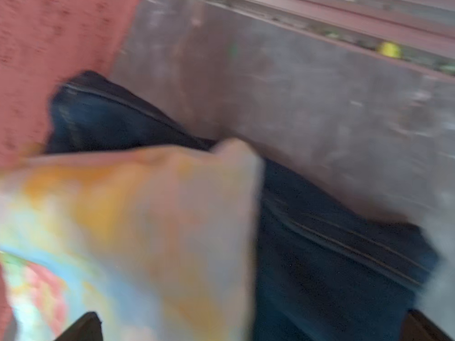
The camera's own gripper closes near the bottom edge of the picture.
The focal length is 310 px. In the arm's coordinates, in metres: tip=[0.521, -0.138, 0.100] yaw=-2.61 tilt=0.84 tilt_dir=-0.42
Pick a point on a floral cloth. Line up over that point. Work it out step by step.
Floral cloth: at (120, 234)
Spot straight below the gripper: (280, 308)
Offset right in the image ≈ -0.039 m
Offset up in the image ≈ 0.026 m
Image right, in the arm's axes = (cos(yaw), sin(yaw)) = (cos(-2.61), sin(-2.61)) = (-0.862, -0.507)
Image up, in the arm's axes = (-sin(yaw), cos(yaw)) = (0.507, -0.862)
Move = offset right × image right + offset up × image up = -0.039 × (-0.862, -0.507) + 0.026 × (0.507, -0.862) = (0.047, -0.003) m
Target = tip + move = (0.521, -0.138) + (0.047, -0.003) = (0.568, -0.141) m
Distance to move = √(0.047² + (-0.003)²) = 0.047 m
Lined up already (within 0.02 m)? 0.047 ≥ 0.02, so no
